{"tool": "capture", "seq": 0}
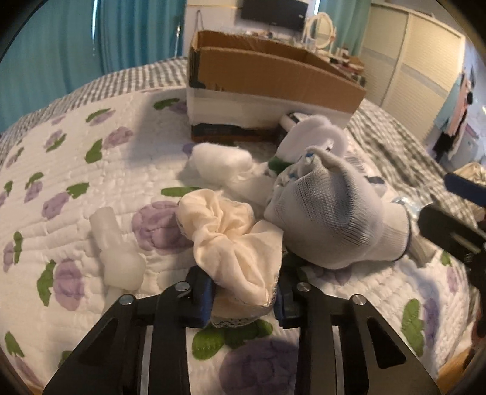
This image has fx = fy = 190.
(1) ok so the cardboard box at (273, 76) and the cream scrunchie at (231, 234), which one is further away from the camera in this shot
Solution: The cardboard box.
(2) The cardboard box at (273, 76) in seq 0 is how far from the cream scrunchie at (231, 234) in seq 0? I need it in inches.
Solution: Approximately 5.9 inches.
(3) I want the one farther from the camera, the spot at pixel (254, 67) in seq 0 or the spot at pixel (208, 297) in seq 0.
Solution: The spot at pixel (254, 67) in seq 0.
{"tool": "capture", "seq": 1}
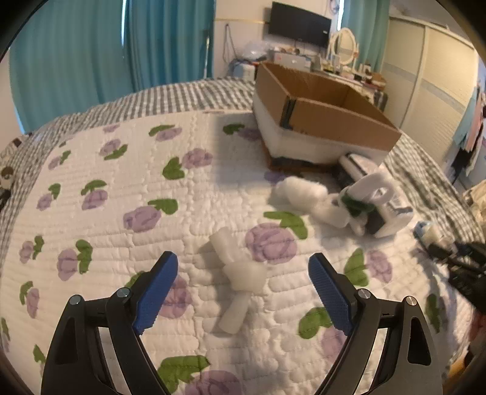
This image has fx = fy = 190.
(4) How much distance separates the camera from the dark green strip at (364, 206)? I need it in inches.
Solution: Approximately 6.5 inches.
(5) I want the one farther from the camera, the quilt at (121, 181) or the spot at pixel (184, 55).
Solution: The spot at pixel (184, 55).
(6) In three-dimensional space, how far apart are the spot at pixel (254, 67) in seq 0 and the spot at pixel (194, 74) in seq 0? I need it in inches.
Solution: Approximately 2.1 inches.
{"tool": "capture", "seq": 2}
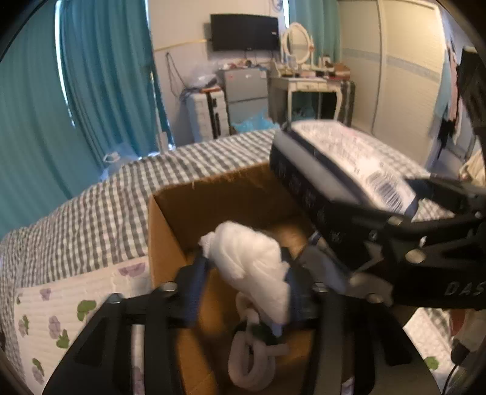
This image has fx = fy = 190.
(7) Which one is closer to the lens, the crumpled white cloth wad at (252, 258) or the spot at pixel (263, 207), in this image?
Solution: The crumpled white cloth wad at (252, 258).
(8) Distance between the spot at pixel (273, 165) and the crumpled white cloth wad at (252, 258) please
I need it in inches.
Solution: Approximately 3.4 inches.
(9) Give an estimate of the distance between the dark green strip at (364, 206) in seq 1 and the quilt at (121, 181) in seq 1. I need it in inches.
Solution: Approximately 12.2 inches.
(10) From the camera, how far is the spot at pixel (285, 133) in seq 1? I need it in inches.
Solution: Approximately 7.9 inches.
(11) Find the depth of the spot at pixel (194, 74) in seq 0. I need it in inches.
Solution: Approximately 5.3 inches.
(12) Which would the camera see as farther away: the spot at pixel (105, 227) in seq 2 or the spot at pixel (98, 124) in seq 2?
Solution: The spot at pixel (98, 124) in seq 2.
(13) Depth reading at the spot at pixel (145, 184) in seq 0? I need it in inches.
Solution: Approximately 6.1 inches.
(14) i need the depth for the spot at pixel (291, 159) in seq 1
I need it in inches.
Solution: Approximately 9.3 inches.
